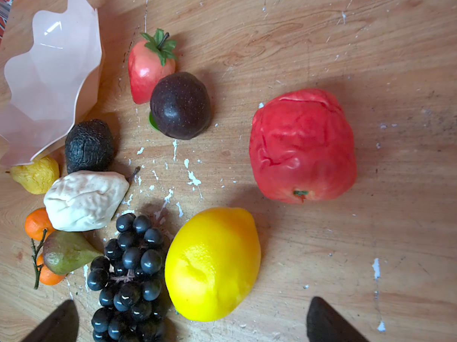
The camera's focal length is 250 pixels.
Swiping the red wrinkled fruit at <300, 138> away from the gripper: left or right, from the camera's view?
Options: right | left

right

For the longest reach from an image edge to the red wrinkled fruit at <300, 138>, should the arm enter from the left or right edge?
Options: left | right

left

